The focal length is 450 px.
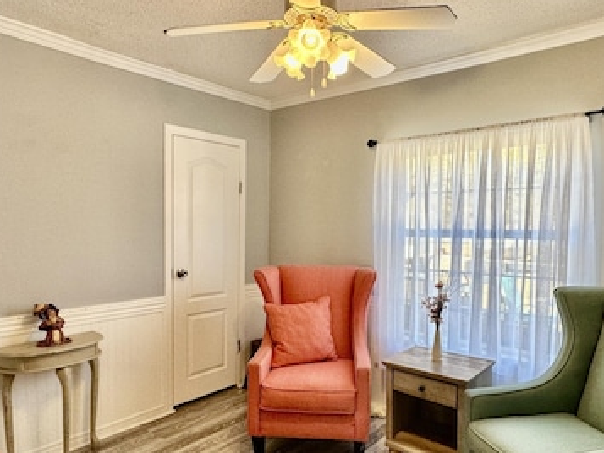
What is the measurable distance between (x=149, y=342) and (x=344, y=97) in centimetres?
224

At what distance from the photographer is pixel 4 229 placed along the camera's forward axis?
8.18 ft

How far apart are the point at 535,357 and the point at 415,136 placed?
1.55m

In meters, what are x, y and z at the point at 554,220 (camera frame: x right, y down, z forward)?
(1.36, -0.03, 2.35)

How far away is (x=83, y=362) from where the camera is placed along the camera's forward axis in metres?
2.63

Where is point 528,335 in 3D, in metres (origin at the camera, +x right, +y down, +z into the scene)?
(1.27, 0.61, 2.41)

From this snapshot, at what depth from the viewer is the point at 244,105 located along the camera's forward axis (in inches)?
147

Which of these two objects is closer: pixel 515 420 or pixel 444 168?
pixel 515 420

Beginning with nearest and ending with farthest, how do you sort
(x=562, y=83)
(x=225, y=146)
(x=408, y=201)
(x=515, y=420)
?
(x=515, y=420) → (x=562, y=83) → (x=408, y=201) → (x=225, y=146)

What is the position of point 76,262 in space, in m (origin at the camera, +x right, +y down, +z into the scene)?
(-1.33, 0.23, 2.77)

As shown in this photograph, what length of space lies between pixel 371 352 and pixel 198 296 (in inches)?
53.3

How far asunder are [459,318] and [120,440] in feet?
7.36

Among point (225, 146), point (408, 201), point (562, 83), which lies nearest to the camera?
point (562, 83)

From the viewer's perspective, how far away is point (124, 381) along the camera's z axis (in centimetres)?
296

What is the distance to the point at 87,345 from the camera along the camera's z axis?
2507 millimetres

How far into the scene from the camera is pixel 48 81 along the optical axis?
8.78ft

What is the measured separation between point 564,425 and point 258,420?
1511 millimetres

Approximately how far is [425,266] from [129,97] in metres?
2.21

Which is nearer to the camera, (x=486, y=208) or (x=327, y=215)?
(x=486, y=208)

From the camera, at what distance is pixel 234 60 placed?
2961 mm

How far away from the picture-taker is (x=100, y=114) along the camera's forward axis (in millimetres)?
2897

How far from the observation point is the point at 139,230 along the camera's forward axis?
3080 mm

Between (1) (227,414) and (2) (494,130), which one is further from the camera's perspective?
(1) (227,414)
